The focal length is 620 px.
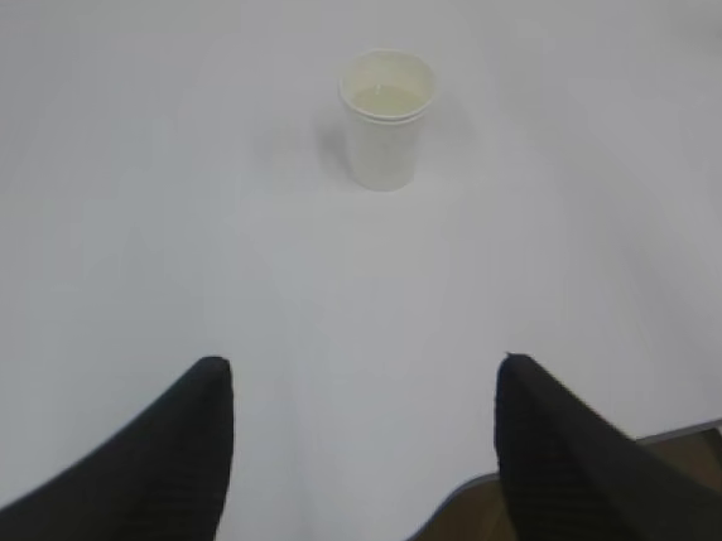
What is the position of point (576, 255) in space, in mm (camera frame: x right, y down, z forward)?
(151, -11, 439)

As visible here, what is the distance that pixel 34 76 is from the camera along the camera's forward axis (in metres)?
0.545

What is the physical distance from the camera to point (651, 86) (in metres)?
0.545

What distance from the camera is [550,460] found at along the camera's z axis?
95 millimetres

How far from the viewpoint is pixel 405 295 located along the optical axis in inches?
16.47

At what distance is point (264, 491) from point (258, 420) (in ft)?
0.131

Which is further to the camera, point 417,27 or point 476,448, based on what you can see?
point 417,27

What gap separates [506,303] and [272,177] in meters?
0.201

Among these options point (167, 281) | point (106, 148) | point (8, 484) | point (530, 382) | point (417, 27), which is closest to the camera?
point (530, 382)

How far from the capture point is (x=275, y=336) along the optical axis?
0.399 metres

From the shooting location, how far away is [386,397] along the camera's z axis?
37.6 centimetres

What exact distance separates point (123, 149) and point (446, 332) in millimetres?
295

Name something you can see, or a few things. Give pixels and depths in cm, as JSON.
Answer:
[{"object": "paper cup", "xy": [388, 120], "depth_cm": 40.1}]

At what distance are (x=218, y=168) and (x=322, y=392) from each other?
20.7cm

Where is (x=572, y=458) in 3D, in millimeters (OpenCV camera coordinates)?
(29, 26, 88)

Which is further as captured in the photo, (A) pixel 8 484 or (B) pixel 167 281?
(B) pixel 167 281

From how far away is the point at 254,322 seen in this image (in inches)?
15.93

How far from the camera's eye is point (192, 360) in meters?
0.389
